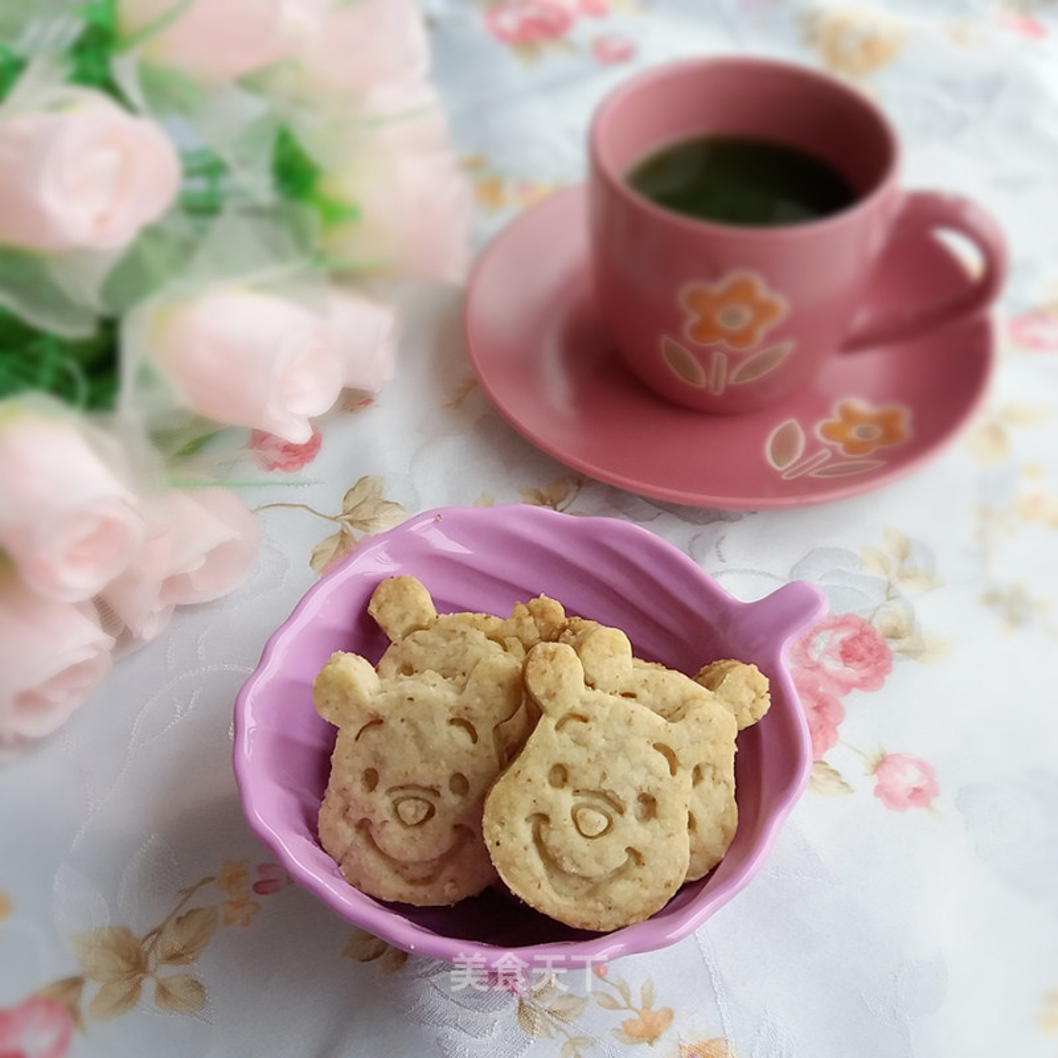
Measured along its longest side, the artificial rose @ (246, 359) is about 51 millimetres.
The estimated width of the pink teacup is 91 millimetres.
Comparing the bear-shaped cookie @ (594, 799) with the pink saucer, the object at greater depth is the pink saucer.
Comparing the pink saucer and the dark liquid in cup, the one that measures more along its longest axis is the pink saucer.
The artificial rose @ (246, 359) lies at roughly 367 millimetres from the camera.
